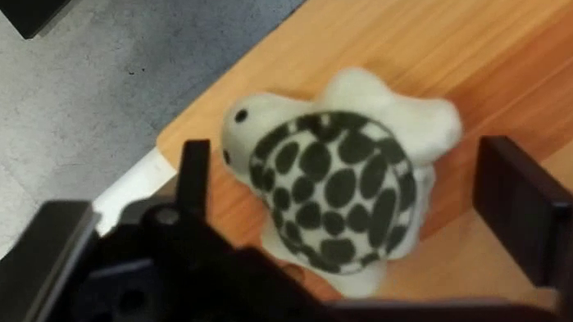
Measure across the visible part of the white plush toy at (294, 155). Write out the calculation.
Real size ≈ 6.0 cm
Edges: (223, 126), (426, 210)
Size in pixels = sqrt((426 - 223)^2 + (210 - 126)^2) = 220 px
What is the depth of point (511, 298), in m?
0.18
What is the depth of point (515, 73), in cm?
16.5
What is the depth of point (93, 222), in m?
0.12
